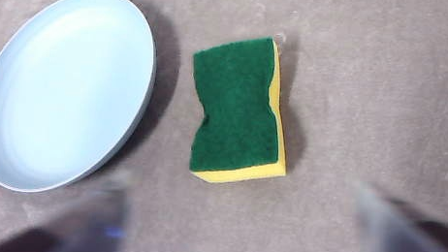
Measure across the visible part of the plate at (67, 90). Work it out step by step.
Physical size: about 19.7 cm
Edge pixels: (0, 184), (130, 2)
Size in pixels = sqrt((130 - 0)^2 + (184 - 2)^2) = 224 px
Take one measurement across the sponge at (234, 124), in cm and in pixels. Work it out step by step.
Physical size: about 10.3 cm
Edge pixels: (230, 43), (238, 180)
Size in pixels = sqrt((238 - 230)^2 + (180 - 43)^2) = 137 px
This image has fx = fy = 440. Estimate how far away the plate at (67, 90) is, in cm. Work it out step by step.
Distance = focal length * physical size / size in pixels = 440 * 19.7 / 224 = 38.7 cm
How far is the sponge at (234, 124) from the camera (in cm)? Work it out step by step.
Distance = focal length * physical size / size in pixels = 440 * 10.3 / 137 = 33.1 cm
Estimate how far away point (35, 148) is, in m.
0.406
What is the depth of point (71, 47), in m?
0.440
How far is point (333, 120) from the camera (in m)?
0.316
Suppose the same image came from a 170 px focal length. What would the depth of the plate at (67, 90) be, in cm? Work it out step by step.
Distance = focal length * physical size / size in pixels = 170 * 19.7 / 224 = 15.0 cm
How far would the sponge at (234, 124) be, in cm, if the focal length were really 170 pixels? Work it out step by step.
Distance = focal length * physical size / size in pixels = 170 * 10.3 / 137 = 12.8 cm
